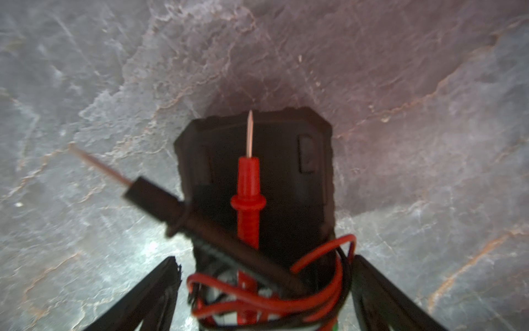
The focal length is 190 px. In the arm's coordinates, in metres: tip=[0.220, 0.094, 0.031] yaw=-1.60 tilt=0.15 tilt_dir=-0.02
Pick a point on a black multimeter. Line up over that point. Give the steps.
Black multimeter: at (281, 165)
Going straight down, the gripper lands at: (262, 268)
Offset right in the picture ≈ 0.006 m
Offset up in the picture ≈ 0.054 m
Picture right, in the arm's axes = (cos(yaw), sin(yaw)) = (cos(-1.60), sin(-1.60)) = (-0.029, -1.000)
Picture up, in the arm's axes = (-sin(yaw), cos(yaw)) = (1.000, -0.029)
Move = offset right × picture right + offset up × picture up = 0.006 × (-0.029, -1.000) + 0.054 × (1.000, -0.029) = (0.054, -0.008) m
New position = tip + move = (0.220, 0.094) + (0.054, -0.008) = (0.274, 0.086) m
Length of the move = √(0.054² + (-0.008)²) = 0.055 m
Lined up before the move (within 0.02 m)? 0.055 ≥ 0.02, so no
